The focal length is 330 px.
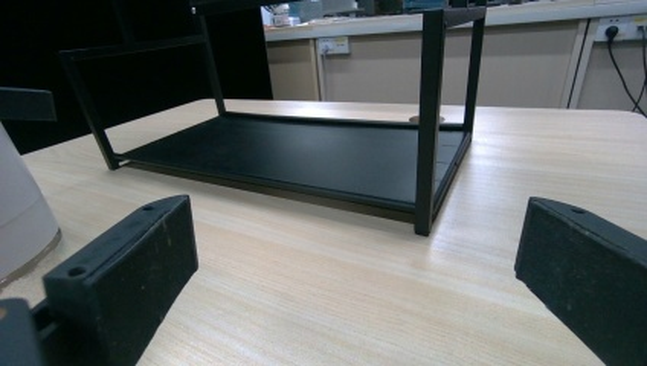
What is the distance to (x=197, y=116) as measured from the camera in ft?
1.43

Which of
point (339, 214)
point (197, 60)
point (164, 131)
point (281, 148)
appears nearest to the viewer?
point (339, 214)

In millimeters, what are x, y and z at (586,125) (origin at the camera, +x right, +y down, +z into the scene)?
(213, -46, 266)

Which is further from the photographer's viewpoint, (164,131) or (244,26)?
(244,26)

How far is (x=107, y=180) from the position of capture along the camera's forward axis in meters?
0.25

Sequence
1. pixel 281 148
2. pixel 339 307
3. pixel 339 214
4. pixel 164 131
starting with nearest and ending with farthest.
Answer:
pixel 339 307, pixel 339 214, pixel 281 148, pixel 164 131

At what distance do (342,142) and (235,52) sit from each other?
27.06 inches

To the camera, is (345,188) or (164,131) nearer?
(345,188)

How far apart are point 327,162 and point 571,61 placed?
3.193 feet

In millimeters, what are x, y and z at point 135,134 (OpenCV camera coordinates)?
(-211, -54, 370)

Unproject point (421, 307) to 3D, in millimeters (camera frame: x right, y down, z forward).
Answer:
(34, 43, 115)

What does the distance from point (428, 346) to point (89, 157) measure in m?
0.33

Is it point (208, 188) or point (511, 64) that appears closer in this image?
point (208, 188)

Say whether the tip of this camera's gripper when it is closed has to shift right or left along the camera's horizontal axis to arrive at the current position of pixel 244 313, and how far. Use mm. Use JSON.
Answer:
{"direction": "left", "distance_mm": 37}

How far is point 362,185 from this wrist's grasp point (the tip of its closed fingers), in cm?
7.3

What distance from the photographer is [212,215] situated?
18.6 cm

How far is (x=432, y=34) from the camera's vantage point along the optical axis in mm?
111

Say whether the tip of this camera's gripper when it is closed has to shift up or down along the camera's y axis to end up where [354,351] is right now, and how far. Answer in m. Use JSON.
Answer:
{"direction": "down", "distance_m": 0.045}

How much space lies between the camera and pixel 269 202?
195mm

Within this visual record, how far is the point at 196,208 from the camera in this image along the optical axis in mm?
196

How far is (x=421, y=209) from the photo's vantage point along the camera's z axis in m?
0.14

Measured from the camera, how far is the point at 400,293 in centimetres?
12.2

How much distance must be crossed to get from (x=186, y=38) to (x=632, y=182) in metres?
0.35

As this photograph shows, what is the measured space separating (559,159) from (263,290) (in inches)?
8.01

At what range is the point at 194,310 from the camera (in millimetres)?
123

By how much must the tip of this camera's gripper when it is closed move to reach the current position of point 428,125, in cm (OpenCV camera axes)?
(3.1, -2.8, 1.4)

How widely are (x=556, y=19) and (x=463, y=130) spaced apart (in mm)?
847
